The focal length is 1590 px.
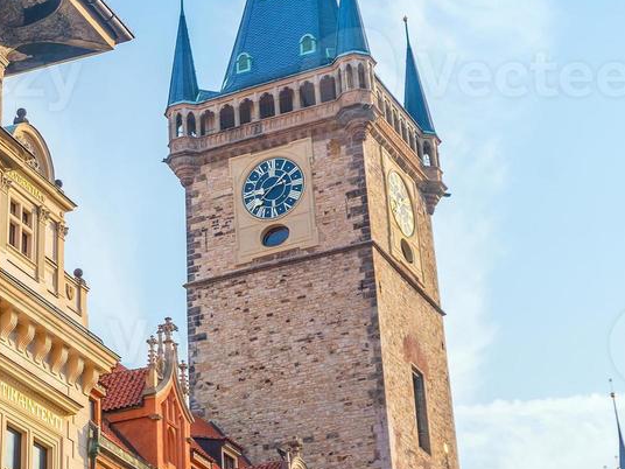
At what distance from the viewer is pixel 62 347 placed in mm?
20789

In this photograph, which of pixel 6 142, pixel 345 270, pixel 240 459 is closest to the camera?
pixel 6 142

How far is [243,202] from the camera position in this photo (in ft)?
174

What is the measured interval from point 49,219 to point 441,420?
32888 mm

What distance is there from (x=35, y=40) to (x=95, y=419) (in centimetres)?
569

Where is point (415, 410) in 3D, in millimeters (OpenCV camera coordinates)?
(3151, 5426, 50813)

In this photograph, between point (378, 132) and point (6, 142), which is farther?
point (378, 132)

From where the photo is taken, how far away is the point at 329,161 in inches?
2047

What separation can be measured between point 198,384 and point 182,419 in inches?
889

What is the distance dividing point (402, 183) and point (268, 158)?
497 cm

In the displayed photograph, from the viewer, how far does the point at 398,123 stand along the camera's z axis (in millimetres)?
56425

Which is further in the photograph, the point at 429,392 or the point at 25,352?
the point at 429,392

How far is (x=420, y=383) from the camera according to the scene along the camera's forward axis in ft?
170

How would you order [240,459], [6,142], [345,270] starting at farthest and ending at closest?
[345,270], [240,459], [6,142]

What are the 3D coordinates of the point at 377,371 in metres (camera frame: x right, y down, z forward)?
(1.88, 4.05, 48.37)

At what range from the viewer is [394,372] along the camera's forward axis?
162ft

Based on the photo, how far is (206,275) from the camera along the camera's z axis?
52283 mm

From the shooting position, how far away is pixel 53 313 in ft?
66.6

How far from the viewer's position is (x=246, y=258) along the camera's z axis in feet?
170

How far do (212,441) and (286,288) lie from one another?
36.8 feet

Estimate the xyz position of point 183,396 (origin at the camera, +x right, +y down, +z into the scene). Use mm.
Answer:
(-2331, 2914, 28938)

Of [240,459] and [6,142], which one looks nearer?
[6,142]

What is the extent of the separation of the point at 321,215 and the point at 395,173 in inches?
178
